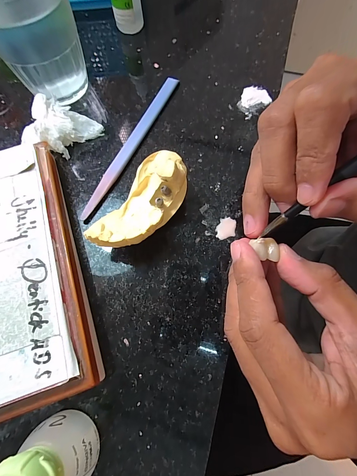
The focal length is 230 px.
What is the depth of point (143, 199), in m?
0.12
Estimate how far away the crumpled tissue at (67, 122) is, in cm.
16.9
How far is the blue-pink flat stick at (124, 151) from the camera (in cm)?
17.2
